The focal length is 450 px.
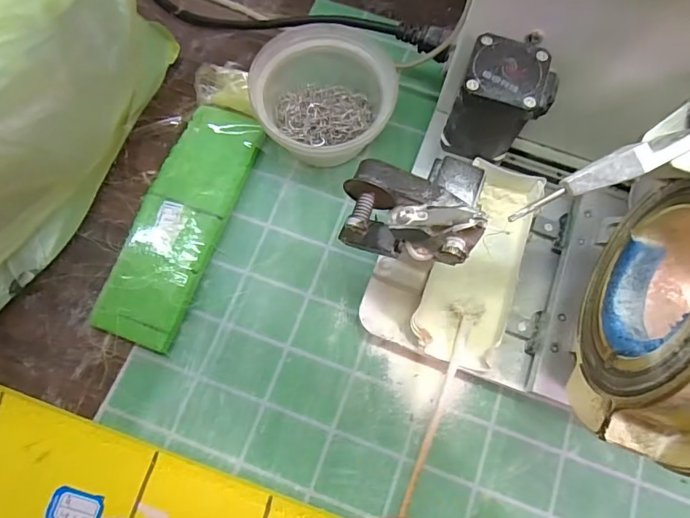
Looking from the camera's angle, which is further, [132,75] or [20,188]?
[132,75]

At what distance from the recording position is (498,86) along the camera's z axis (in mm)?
236

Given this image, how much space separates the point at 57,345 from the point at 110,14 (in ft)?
0.724

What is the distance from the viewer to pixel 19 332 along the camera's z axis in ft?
1.000

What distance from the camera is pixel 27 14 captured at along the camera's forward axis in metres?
0.253

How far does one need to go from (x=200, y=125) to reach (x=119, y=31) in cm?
7.7

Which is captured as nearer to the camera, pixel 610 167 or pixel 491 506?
pixel 610 167

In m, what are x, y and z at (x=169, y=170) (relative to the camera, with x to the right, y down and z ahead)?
(-0.128, -0.065, 0.327)

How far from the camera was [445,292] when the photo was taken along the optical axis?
294mm

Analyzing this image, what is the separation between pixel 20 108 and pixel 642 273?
33.2 centimetres

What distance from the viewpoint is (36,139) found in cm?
27.2

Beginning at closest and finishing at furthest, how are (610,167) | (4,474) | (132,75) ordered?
1. (610,167)
2. (4,474)
3. (132,75)

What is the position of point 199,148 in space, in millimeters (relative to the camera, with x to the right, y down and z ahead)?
(-109, -82, 334)

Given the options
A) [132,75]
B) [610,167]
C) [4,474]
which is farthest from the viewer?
[132,75]

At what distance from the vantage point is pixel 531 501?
27.9 centimetres

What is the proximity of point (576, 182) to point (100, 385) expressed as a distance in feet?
0.985

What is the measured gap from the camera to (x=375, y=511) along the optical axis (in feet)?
0.906

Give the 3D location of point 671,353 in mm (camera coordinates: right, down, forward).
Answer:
(104, 30, 142)

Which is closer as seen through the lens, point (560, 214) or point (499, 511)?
point (499, 511)

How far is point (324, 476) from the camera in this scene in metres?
0.281

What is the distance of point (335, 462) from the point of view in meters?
0.283

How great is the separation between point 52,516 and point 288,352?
6.43 inches

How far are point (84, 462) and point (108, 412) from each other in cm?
3.1
